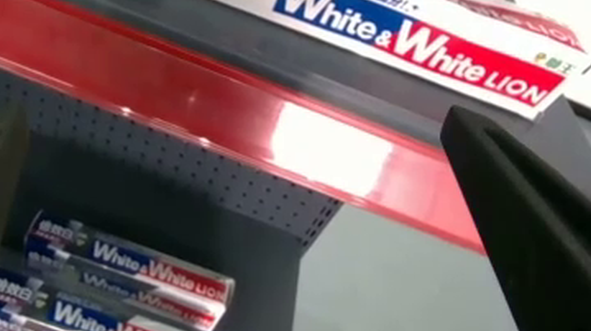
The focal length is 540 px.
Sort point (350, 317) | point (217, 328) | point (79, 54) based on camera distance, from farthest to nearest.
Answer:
point (350, 317), point (217, 328), point (79, 54)

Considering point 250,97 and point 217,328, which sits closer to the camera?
point 250,97

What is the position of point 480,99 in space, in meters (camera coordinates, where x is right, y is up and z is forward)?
(0.098, 0.037, 0.310)

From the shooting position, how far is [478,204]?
12.2 cm

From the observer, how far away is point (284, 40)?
10.80 inches

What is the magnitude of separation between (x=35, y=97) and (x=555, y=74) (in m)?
0.580

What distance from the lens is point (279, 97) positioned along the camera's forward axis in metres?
0.251

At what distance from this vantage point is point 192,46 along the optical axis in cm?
24.3

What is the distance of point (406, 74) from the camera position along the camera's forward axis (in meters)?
0.299

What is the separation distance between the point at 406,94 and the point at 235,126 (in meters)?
0.089

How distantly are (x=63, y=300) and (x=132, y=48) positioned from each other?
0.358 meters

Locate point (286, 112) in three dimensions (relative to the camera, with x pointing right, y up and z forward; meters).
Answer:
(-0.005, 0.025, 0.254)

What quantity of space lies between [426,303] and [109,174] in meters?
1.093

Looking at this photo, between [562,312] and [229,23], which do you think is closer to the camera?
[562,312]

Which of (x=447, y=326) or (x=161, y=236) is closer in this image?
(x=161, y=236)

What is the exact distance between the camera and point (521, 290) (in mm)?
106

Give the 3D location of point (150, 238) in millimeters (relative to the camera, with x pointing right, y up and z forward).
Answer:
(-180, -91, 646)

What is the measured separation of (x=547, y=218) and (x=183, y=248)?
59.3cm

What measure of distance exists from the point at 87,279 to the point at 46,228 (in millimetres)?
71

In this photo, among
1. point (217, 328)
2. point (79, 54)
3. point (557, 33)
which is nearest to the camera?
point (79, 54)

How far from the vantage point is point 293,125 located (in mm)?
256

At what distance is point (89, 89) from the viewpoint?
0.785ft

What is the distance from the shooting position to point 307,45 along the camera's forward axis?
0.916 ft
